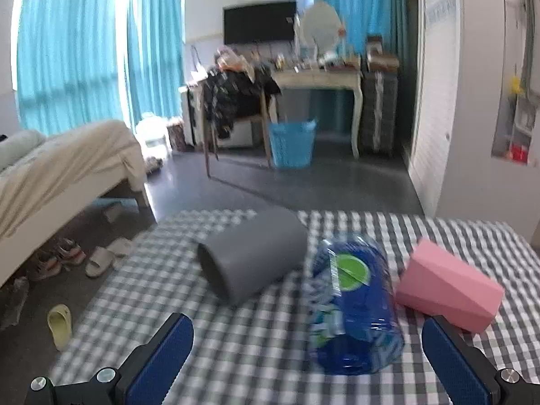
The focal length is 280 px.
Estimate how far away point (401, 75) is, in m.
1.95
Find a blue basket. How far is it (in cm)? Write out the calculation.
Position in the image: (293, 140)
Edge pixels: (271, 146), (313, 143)
Size in pixels = sqrt((313 - 271)^2 + (146 - 143)^2) = 42 px
True size: about 30.2 cm
Depth = focal length * true size / size in pixels = 280 * 30.2 / 42 = 201.3 cm
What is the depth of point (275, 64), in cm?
214.9
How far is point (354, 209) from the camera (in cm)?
151.4
